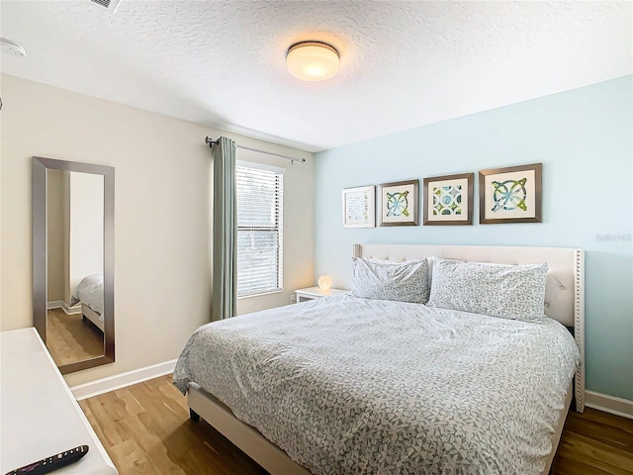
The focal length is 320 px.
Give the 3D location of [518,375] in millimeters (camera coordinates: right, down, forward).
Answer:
(893, 609, 1404)

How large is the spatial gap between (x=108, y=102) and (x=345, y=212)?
273cm

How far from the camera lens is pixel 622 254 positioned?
7.66 feet

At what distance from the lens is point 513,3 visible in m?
1.59

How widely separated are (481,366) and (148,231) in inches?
112

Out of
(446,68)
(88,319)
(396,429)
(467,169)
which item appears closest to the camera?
(396,429)

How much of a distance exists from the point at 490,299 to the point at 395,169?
1.84 m

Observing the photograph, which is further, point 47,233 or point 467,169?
point 467,169

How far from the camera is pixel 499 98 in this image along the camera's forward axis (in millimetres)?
2699

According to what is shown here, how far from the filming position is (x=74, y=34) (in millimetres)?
1836

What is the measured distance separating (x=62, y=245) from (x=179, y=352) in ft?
4.73

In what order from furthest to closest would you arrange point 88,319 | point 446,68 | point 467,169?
point 467,169
point 88,319
point 446,68

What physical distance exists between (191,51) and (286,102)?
0.94m

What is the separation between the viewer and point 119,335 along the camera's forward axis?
2.81 metres

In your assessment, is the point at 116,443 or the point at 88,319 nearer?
the point at 116,443

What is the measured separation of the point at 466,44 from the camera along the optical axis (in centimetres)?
192

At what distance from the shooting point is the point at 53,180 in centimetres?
247

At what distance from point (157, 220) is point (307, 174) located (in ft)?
6.99

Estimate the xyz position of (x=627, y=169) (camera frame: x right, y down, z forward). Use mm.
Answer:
(2269, -494, 2320)

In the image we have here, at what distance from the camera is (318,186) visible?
453 cm

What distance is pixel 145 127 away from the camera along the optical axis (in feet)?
9.68

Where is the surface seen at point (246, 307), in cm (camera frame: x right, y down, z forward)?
(-84, 84, 382)

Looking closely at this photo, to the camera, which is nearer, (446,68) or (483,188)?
(446,68)
